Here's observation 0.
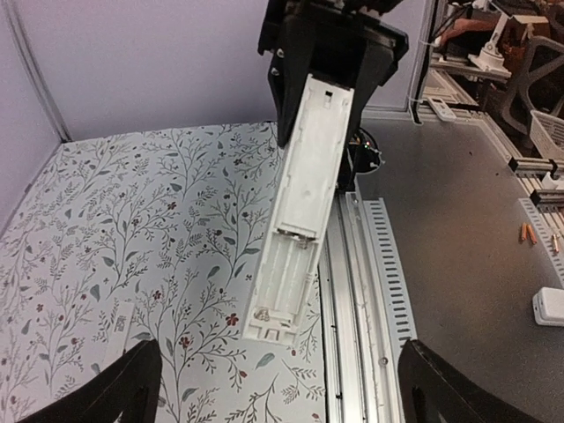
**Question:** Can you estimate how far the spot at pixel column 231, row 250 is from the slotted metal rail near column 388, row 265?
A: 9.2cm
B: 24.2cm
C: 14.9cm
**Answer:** B

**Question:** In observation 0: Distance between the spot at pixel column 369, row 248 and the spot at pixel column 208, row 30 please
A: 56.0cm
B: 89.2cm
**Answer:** A

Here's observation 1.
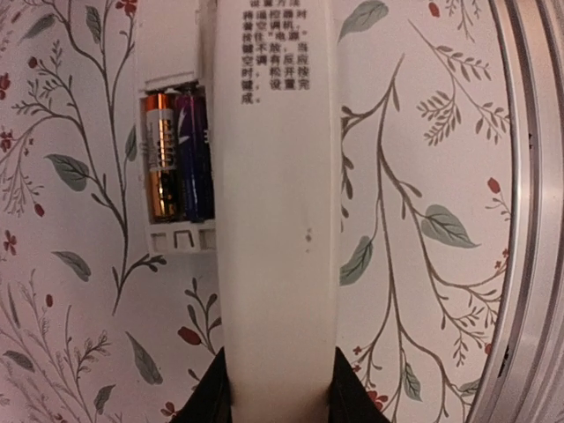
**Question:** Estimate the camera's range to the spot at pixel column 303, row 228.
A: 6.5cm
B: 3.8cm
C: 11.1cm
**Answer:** A

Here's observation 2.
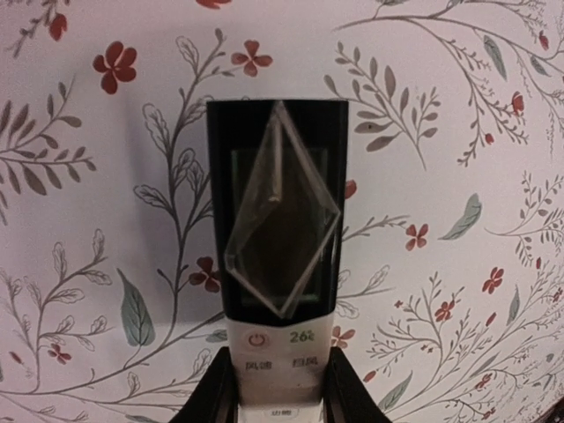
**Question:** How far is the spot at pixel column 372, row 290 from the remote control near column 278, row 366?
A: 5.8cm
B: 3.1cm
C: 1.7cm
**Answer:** A

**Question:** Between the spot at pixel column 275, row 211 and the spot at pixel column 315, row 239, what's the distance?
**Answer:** 1.0cm

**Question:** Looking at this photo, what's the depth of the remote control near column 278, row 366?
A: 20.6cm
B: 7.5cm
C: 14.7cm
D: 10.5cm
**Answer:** B

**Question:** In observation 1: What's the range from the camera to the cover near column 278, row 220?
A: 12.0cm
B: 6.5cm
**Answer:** B

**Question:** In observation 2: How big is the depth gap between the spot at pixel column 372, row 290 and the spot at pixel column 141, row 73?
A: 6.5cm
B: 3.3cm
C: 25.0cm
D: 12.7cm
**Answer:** B

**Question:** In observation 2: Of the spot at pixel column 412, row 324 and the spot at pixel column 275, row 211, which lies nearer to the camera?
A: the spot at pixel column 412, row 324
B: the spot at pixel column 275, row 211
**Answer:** B

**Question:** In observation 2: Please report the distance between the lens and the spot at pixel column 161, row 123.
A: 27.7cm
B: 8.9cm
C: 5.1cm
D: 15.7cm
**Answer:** B

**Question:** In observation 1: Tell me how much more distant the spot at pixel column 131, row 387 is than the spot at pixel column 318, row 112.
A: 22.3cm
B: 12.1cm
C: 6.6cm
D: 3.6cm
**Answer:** C

